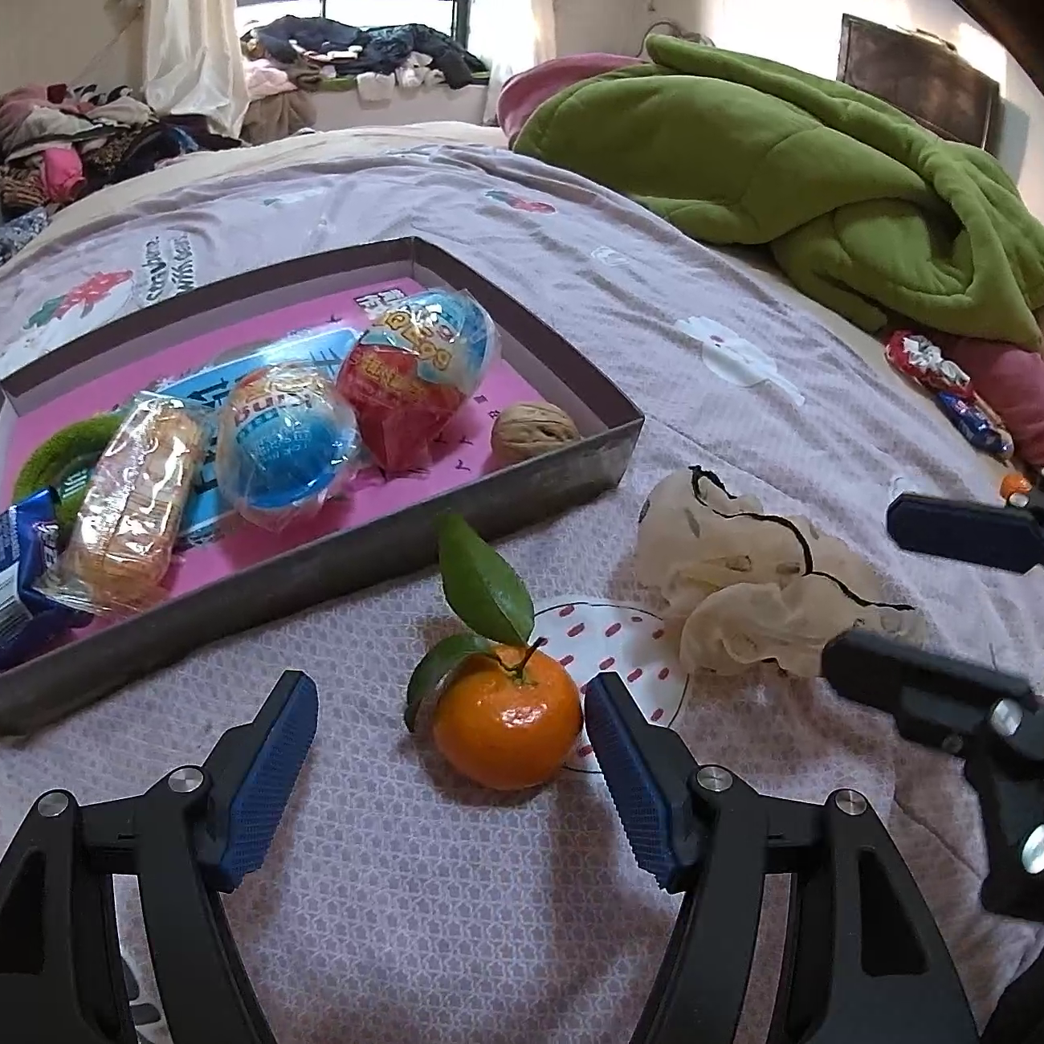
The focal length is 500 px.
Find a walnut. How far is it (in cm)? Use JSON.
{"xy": [534, 430], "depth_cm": 17.5}
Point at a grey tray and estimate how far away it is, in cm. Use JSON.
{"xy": [292, 580], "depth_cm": 14.5}
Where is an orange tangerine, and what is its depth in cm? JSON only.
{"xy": [508, 727], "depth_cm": 11.1}
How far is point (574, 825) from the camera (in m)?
0.114
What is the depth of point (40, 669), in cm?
11.2
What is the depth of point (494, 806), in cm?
11.9
